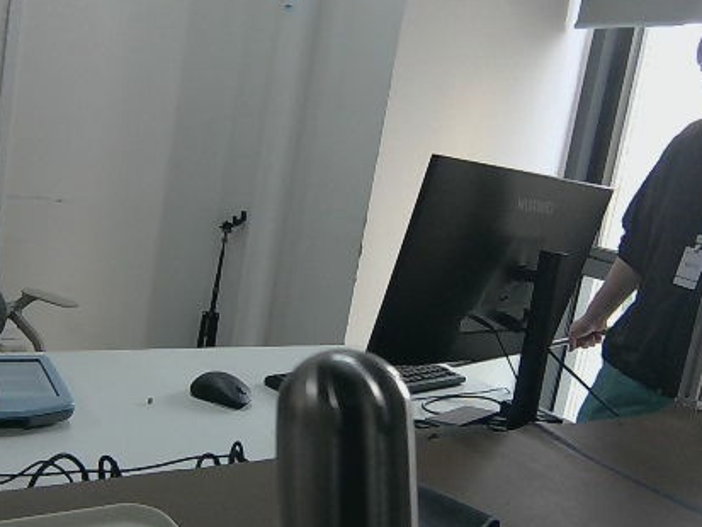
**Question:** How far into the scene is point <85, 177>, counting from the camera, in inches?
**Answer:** Roughly 104.5 inches.

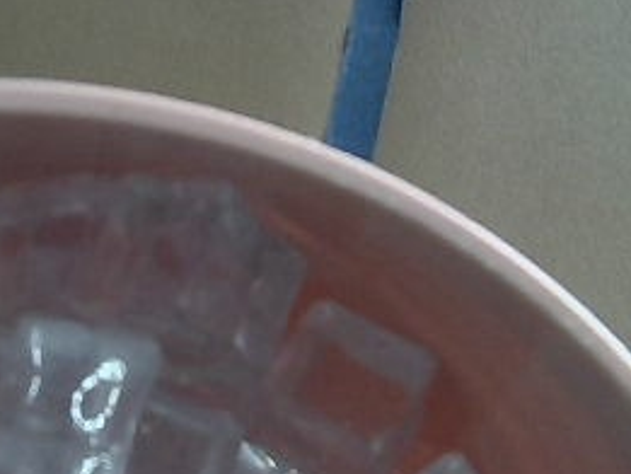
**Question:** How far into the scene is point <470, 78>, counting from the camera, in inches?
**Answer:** Roughly 9.0 inches.

